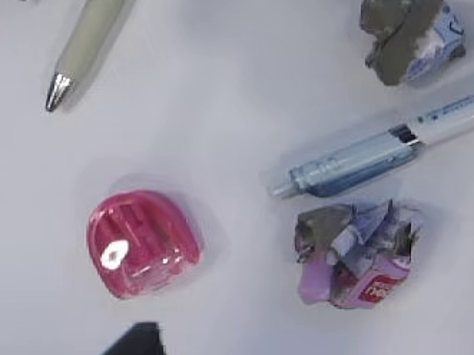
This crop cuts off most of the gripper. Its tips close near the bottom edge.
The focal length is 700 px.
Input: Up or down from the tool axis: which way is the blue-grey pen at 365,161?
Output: Down
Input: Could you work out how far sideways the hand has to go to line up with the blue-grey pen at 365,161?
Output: Right by 2.0 centimeters
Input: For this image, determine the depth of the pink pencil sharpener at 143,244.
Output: 27.1 centimeters
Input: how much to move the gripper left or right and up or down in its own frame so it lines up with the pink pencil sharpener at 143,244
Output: Left by 6.6 centimeters, down by 5.7 centimeters
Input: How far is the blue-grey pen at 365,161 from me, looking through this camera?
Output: 27.1 centimeters
